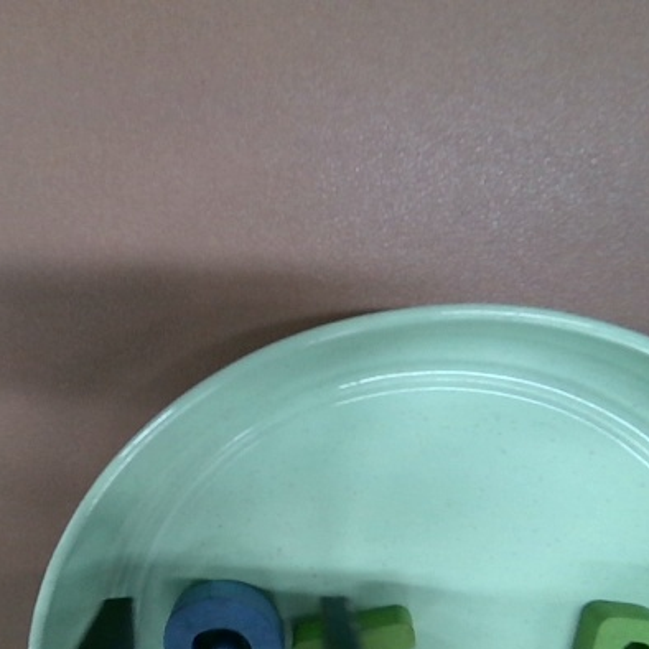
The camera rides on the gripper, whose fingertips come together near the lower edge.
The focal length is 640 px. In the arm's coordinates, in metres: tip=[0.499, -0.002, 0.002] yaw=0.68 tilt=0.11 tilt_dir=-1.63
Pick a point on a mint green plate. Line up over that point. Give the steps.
Mint green plate: at (491, 470)
Spot straight below the gripper: (225, 629)
Offset right in the picture ≈ 0.066 m
Offset up in the picture ≈ 0.042 m
Picture right, in the arm's axes = (cos(yaw), sin(yaw)) = (cos(0.68), sin(0.68)) = (0.778, 0.629)
Picture up, in the arm's axes = (-sin(yaw), cos(yaw)) = (-0.629, 0.778)
Move = offset right × picture right + offset up × picture up = 0.066 × (0.778, 0.629) + 0.042 × (-0.629, 0.778) = (0.025, 0.074) m
New position = tip + move = (0.499, -0.002) + (0.025, 0.074) = (0.524, 0.072) m
Distance to move = √(0.025² + 0.074²) = 0.078 m
Lined up before the move (within 0.02 m)? 0.078 ≥ 0.02, so no
